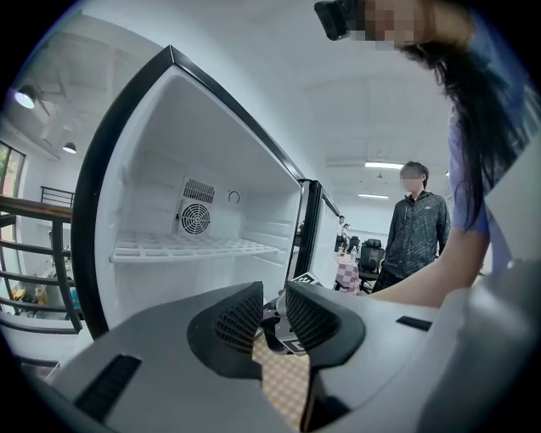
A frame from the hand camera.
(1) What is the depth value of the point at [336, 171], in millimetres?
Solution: Looks like 4088 mm.
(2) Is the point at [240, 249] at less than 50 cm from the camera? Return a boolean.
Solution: True
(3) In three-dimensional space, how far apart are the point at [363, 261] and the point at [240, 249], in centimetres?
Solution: Roughly 285.5 cm.
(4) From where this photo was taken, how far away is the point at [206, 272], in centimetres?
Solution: Maybe 35.7 cm.
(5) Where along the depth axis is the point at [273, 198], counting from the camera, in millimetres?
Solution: 405 mm, roughly.
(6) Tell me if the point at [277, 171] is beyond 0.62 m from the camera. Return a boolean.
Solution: False
